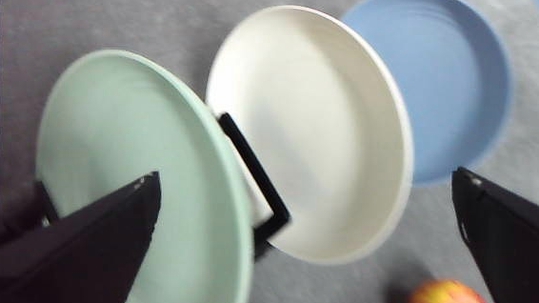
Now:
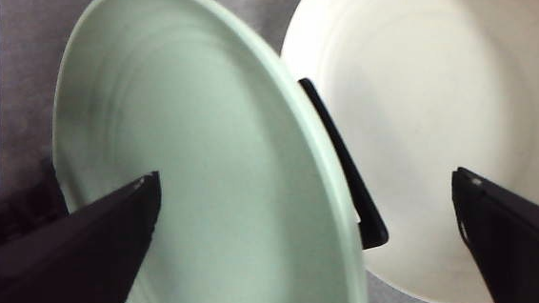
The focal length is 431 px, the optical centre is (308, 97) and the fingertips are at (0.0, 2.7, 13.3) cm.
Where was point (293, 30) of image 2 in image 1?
[215, 78]
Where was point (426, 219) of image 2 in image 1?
[320, 205]
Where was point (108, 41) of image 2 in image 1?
[81, 95]
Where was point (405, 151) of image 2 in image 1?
[300, 157]
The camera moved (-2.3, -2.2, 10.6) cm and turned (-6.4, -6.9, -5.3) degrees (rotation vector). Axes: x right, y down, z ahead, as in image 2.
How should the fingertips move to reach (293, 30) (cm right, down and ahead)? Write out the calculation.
In image 1: (215, 78)
Lens distortion: small
Without the rotation = (215, 78) rotated by (6.4, 6.9, 5.3) degrees = (272, 24)
Shift in x = 272 - 293 = -21 px
Pixels from centre = 272 - 308 = -36 px
Depth = (focal length * move right - pixels from centre * move ahead) / shift = (431 * (-2.3) - (-36) * 10.6) / (-21) = (-991.3 - (-381.6)) / (-21) = -609.7 / (-21) = 29.0 cm
Right of the camera = (x - centre x) * depth / focal length = (293 - 308) * 29.0 / 431 = -1.0 cm
Down from the camera = (y - centre y) * depth / focal length = (30 - 97) * 29.0 / 431 = -4.5 cm
Offset = (right, down, depth) - fingertips = (-1.0, -4.5, 29.0) - (0.0, 2.7, 13.3) = (-1.0, -7.2, 15.7) cm
Between the fingers? no
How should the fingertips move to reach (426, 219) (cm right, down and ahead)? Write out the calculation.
In image 1: (320, 205)
Lens distortion: small
Without the rotation = (320, 205) rotated by (6.4, 6.9, 5.3) degrees = (364, 159)
Shift in x = 364 - 426 = -62 px
Pixels from centre = 364 - 308 = 56 px
Depth = (focal length * move right - pixels from centre * move ahead) / shift = (431 * (-2.3) - 56 * 10.6) / (-62) = (-991.3 - 593.6) / (-62) = -1584.9 / (-62) = 25.6 cm
Right of the camera = (x - centre x) * depth / focal length = (426 - 308) * 25.6 / 431 = 7.0 cm
Down from the camera = (y - centre y) * depth / focal length = (219 - 97) * 25.6 / 431 = 7.2 cm
Offset = (right, down, depth) - fingertips = (7.0, 7.2, 25.6) - (0.0, 2.7, 13.3) = (7.0, 4.5, 12.3) cm
Between the fingers? no
